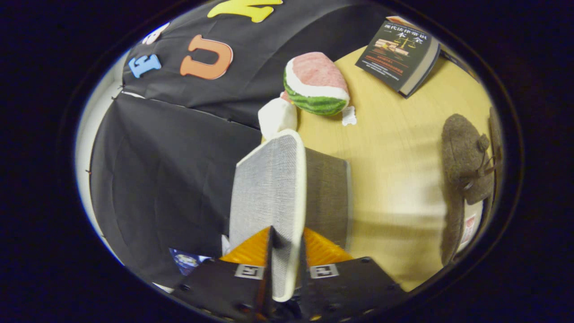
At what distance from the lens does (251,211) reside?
19.4 centimetres

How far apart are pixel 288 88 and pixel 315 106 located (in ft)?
0.341

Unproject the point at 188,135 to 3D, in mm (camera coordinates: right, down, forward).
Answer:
(-705, -224, 785)

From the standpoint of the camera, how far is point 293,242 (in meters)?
0.111

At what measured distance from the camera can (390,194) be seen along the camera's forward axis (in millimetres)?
193

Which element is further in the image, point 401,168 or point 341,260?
point 401,168

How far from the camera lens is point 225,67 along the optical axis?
50.1 centimetres

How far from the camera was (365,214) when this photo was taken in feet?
0.718

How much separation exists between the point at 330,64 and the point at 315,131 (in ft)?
0.736

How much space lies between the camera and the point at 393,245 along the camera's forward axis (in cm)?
15.1

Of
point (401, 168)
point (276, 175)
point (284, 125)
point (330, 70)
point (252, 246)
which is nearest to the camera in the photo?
point (252, 246)

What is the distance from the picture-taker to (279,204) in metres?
0.147

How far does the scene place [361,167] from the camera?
0.256 m

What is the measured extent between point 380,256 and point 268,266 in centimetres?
21.7

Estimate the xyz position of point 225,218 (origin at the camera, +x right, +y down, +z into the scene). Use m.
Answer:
(-0.510, 0.484, 0.964)

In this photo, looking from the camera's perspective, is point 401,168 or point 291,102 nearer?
point 401,168

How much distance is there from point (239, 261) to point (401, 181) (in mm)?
246

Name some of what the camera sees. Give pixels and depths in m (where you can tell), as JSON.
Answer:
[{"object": "plush watermelon slice", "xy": [316, 83], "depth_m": 0.258}, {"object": "pale wooden worktop", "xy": [394, 148], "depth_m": 0.206}, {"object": "storage box", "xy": [327, 198], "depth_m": 0.204}, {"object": "book", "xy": [402, 54]}, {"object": "fuzzy brown shoe", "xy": [466, 166]}]
